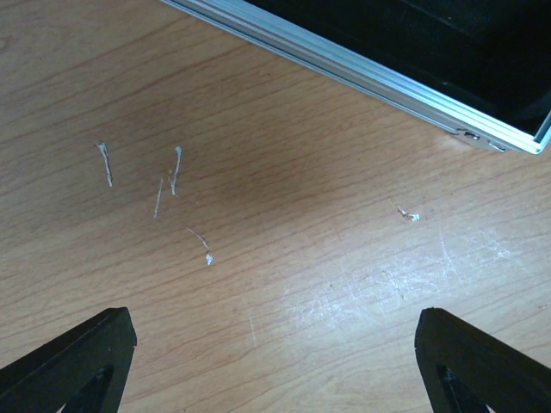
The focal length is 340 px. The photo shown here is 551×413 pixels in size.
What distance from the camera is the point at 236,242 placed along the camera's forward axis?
148 mm

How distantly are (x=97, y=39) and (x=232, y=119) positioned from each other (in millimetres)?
61

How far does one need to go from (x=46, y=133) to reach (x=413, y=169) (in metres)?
0.153

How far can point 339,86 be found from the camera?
13.4 cm

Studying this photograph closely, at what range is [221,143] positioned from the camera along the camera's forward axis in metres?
0.139

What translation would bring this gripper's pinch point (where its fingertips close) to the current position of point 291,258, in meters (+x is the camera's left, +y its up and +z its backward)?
(-0.008, 0.012, -0.054)

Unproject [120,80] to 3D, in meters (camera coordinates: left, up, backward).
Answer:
(0.061, 0.051, -0.134)

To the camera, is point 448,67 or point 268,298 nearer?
point 448,67

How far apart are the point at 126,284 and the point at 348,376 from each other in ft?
0.371

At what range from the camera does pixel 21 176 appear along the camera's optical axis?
14.3cm

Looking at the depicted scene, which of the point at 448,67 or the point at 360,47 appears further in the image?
the point at 448,67

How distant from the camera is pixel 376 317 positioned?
0.154m

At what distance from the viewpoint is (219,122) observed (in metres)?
0.137

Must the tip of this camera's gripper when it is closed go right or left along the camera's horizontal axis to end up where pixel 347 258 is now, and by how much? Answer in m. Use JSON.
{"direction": "right", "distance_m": 0.032}

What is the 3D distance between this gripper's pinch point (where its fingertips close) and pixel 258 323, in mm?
64

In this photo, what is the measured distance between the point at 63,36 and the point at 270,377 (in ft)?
0.566

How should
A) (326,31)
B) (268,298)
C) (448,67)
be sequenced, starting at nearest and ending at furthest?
1. (326,31)
2. (448,67)
3. (268,298)

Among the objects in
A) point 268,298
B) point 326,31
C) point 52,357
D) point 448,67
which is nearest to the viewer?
point 52,357

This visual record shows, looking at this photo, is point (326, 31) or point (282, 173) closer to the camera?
point (326, 31)

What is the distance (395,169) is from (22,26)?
159 millimetres

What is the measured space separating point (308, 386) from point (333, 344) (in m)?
0.026

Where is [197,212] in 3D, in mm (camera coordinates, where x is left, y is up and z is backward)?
(32, -2, -145)

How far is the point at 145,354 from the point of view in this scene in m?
0.160

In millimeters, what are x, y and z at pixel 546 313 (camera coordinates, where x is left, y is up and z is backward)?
(-125, -48, -152)

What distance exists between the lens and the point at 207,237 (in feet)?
0.483

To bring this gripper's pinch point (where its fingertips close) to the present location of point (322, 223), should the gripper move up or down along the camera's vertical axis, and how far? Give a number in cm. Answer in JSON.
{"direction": "up", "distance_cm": 2.8}

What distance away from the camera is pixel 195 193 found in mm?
143
